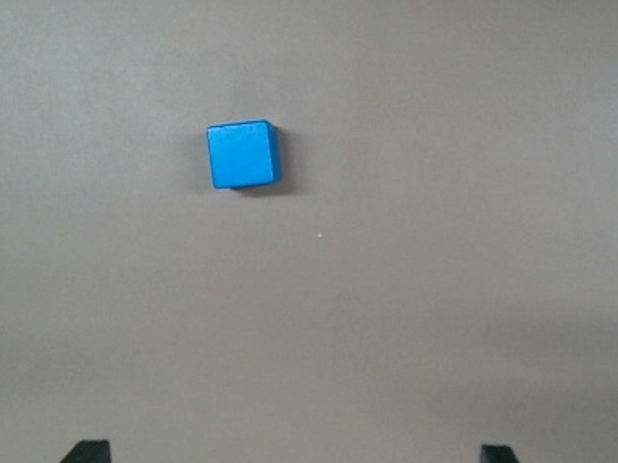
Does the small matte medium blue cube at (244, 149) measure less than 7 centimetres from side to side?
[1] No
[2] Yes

[2] Yes

